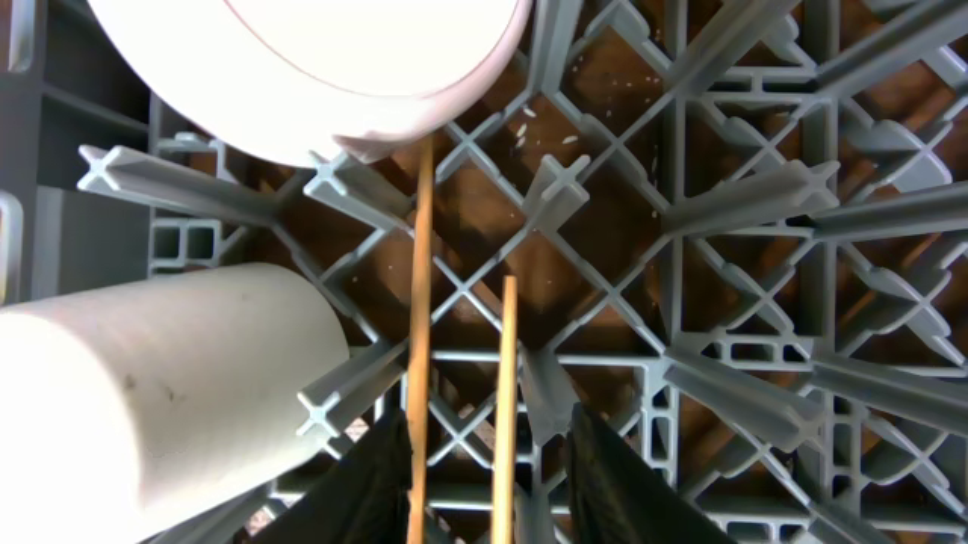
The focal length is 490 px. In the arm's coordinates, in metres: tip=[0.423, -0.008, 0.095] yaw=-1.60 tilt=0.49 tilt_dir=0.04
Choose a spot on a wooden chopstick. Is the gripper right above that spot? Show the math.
Wooden chopstick: at (418, 369)
Going straight down, the gripper lands at: (488, 375)
Error right in the image: about -0.025 m
Error up in the image: about 0.004 m
Image right, in the arm's axes = (cos(yaw), sin(yaw)) = (cos(-1.60), sin(-1.60)) = (-0.029, -1.000)
Image up, in the arm's axes = (-sin(yaw), cos(yaw)) = (1.000, -0.029)
Move = error right * image right + error up * image up = -0.025 * (-0.029, -1.000) + 0.004 * (1.000, -0.029) = (0.005, 0.025) m
Target = tip + move = (0.423, -0.008) + (0.005, 0.025) = (0.428, 0.017) m
Length of the move = sqrt(0.005^2 + 0.025^2) = 0.025 m
Lined up (within 0.02 m)? 0.025 >= 0.02, so no
